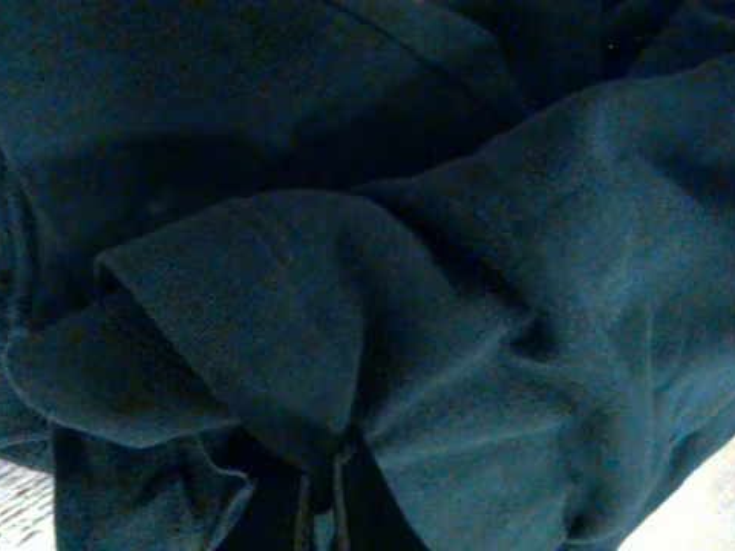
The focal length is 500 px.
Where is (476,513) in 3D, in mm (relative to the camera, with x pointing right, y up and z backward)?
(30, -67, -141)

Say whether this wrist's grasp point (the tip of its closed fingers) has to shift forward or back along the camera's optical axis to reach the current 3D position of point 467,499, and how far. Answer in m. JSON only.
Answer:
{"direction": "forward", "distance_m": 0.043}

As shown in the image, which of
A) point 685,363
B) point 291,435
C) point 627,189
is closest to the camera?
point 291,435

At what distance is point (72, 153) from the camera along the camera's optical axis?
9.4 centimetres

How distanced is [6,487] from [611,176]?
0.164 m

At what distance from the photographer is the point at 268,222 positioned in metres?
0.099

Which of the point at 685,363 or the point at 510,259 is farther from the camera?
the point at 685,363

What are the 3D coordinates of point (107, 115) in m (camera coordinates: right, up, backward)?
(-0.052, 0.032, -0.095)

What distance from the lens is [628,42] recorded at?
0.143 meters

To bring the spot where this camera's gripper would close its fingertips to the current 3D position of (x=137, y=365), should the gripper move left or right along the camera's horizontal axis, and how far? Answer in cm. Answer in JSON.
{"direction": "left", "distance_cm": 3.6}

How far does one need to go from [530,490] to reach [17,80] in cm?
16.4

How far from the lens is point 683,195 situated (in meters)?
0.148

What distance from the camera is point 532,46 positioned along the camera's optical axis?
13.2 centimetres

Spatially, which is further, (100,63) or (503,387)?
(503,387)

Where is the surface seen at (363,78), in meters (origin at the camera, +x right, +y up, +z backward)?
(-0.001, 0.046, -0.116)

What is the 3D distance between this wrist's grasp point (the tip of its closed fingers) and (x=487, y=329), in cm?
4.8

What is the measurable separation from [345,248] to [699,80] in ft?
0.383

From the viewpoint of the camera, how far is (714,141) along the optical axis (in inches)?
6.01

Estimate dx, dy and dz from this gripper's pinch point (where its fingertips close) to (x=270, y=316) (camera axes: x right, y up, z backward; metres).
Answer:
(-0.010, 0.026, -0.001)

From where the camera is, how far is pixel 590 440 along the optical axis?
15.1cm

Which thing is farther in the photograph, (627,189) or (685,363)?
(685,363)

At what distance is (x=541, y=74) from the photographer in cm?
13.6

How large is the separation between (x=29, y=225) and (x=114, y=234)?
16mm

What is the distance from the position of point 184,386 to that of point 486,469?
86 mm

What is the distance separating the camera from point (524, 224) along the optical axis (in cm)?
12.1

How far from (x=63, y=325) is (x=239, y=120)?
0.056 meters

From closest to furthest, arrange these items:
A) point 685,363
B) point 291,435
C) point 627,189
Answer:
point 291,435
point 627,189
point 685,363
